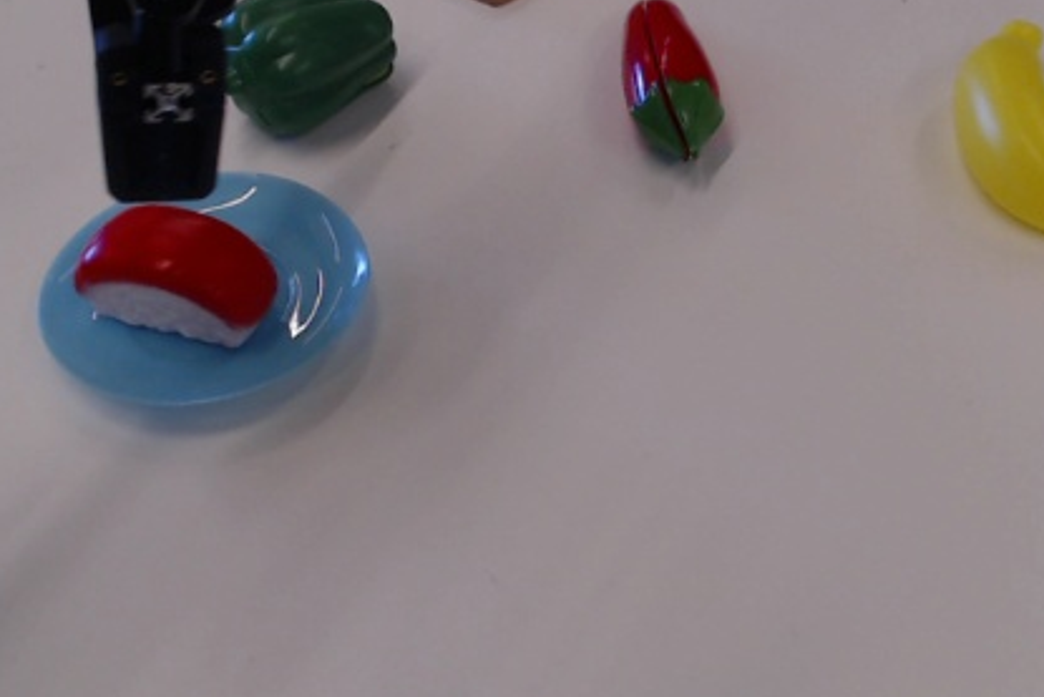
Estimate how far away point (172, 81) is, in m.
0.344
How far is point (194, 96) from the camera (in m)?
0.346
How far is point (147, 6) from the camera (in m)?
0.334
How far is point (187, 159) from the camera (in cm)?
37.9
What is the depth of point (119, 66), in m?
0.344
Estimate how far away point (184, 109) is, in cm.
34.8
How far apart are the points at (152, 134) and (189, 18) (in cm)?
4.7
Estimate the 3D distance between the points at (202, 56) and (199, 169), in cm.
4.1
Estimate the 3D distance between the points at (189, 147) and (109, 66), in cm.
3.6
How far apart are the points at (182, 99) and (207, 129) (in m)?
0.029
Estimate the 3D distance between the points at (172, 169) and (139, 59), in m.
0.041
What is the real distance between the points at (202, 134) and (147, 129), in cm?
1.3
